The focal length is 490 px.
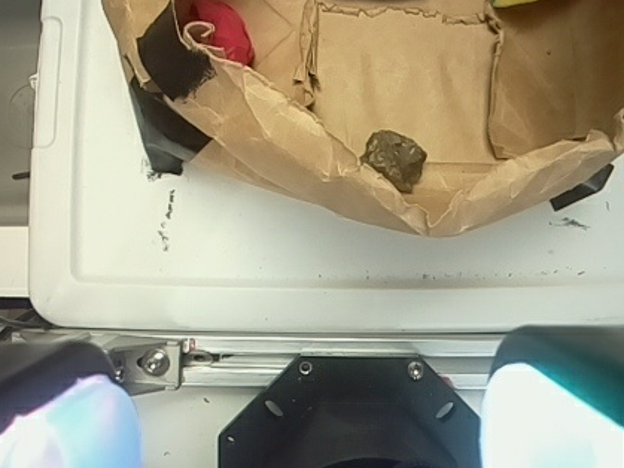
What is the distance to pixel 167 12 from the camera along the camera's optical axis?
16.2 centimetres

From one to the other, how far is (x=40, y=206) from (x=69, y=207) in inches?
0.71

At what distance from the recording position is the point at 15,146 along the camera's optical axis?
35.2 cm

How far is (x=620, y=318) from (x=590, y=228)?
54 millimetres

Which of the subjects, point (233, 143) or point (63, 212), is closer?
point (233, 143)

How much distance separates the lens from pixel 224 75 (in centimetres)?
16.3

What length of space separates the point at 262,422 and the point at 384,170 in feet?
0.483

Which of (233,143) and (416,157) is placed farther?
(416,157)

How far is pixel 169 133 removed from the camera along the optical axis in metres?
0.232

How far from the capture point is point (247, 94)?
0.165 metres

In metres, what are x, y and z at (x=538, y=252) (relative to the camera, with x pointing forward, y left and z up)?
(0.286, -0.131, -0.011)

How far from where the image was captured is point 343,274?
0.285 meters

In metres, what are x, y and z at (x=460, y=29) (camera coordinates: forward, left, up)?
(0.284, -0.088, 0.120)

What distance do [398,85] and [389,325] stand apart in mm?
138

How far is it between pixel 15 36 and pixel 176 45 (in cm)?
27.3

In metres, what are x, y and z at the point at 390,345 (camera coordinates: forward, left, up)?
(0.285, -0.045, -0.063)

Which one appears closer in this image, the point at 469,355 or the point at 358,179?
the point at 358,179

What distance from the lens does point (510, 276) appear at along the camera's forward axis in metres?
0.286

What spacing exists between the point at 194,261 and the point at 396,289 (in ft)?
0.385

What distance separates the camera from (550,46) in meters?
0.286

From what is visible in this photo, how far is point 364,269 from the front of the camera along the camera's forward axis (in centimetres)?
28.5
